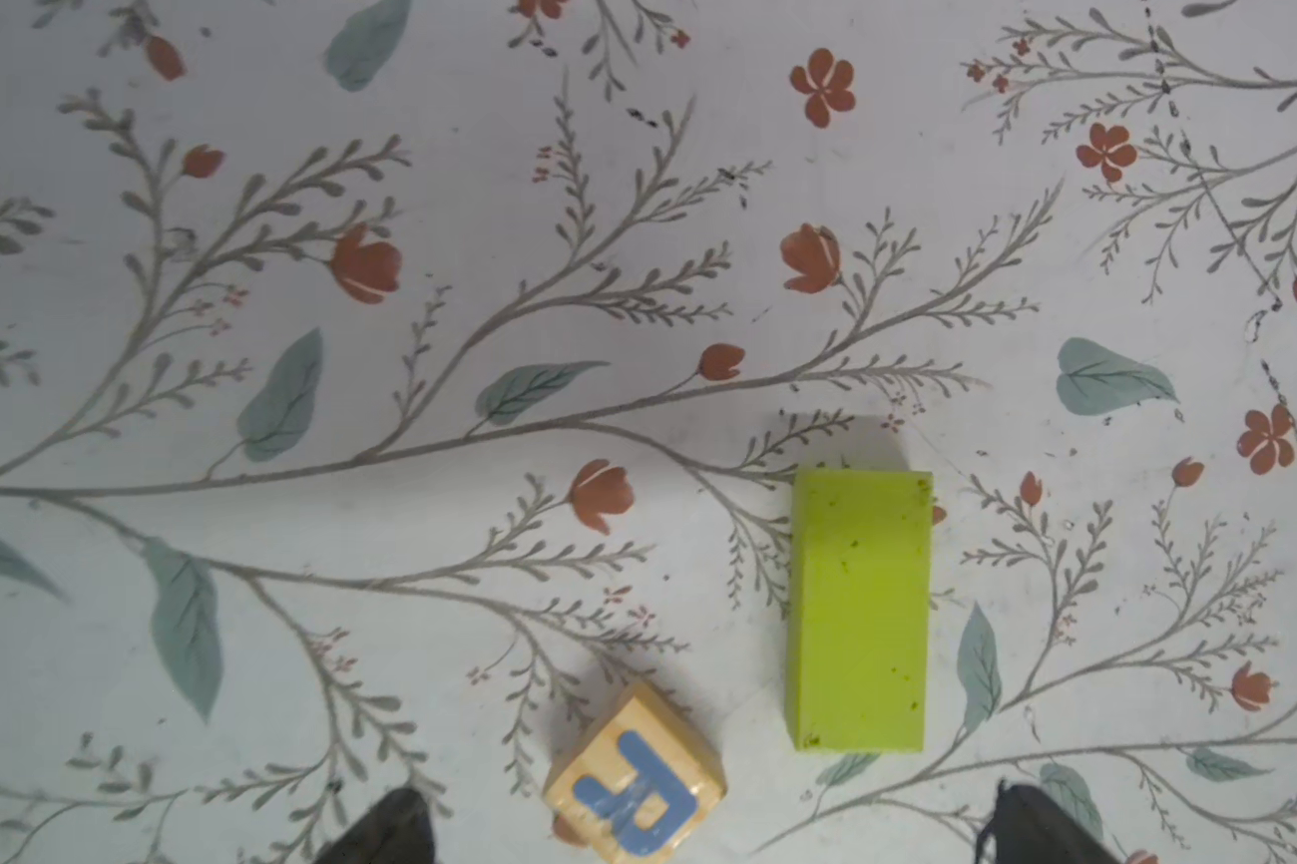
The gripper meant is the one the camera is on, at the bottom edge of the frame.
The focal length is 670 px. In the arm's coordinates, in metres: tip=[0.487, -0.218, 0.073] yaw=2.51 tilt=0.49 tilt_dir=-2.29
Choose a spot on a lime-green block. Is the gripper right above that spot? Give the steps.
Lime-green block: pixel (861, 514)
Where the gripper would land: (702, 672)
Error right in the picture: about 0.036 m
Error up in the picture: about 0.037 m
Picture right, in the arm's axes = (cos(yaw), sin(yaw)) = (cos(2.51), sin(2.51)) = (-0.807, 0.590)
Picture up, in the arm's axes = (-sin(yaw), cos(yaw)) = (-0.590, -0.807)
Move = error right * picture right + error up * picture up = 0.036 * (-0.807, 0.590) + 0.037 * (-0.590, -0.807) = (-0.051, -0.009) m
Goal = tip + move = (0.487, -0.218) + (-0.051, -0.009) = (0.436, -0.227) m
Length of the move = sqrt((-0.051)^2 + (-0.009)^2) = 0.052 m
Lined up (within 0.02 m)? 0.052 >= 0.02, so no
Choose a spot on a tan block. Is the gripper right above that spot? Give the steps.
Tan block: pixel (642, 784)
Where the gripper would land: (702, 672)
Error right in the picture: about -0.014 m
Error up in the picture: about -0.019 m
Picture right, in the arm's axes = (cos(yaw), sin(yaw)) = (cos(2.51), sin(2.51)) = (-0.807, 0.590)
Picture up, in the arm's axes = (-sin(yaw), cos(yaw)) = (-0.590, -0.807)
Move = error right * picture right + error up * picture up = -0.014 * (-0.807, 0.590) + (-0.019) * (-0.590, -0.807) = (0.023, 0.007) m
Goal = tip + move = (0.487, -0.218) + (0.023, 0.007) = (0.510, -0.211) m
Length of the move = sqrt(0.023^2 + 0.007^2) = 0.024 m
Lined up (within 0.02 m)? 0.024 >= 0.02, so no
